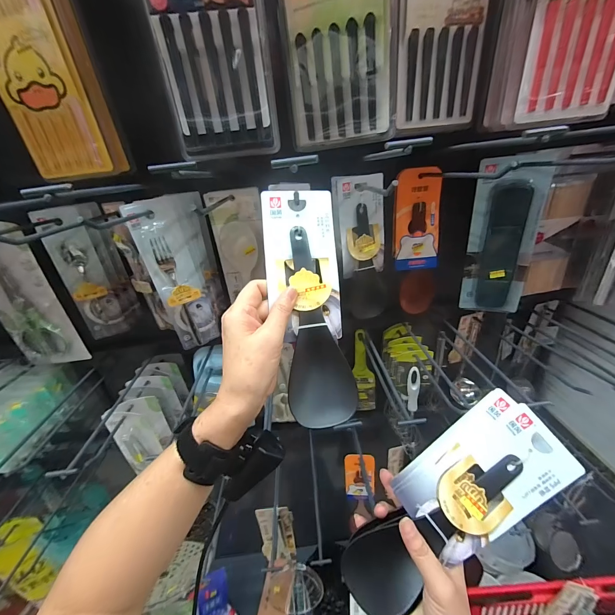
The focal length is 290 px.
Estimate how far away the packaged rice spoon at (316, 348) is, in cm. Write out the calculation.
Edges: (291, 190), (324, 429)
Physical span across the line of sight ≈ 24.7 cm
Span in the image = √((324 - 291)² + (429 - 190)²) = 241 px
Depth = focal length · physical span / span in the image = 290 · 24.7 / 241 = 29.7 cm
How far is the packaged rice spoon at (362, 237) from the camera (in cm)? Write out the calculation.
Edges: (357, 175), (365, 319)
Physical span across the line of sight ≈ 24.3 cm
Span in the image = √((365 - 357)² + (319 - 175)²) = 144 px
Depth = focal length · physical span / span in the image = 290 · 24.3 / 144 = 48.9 cm
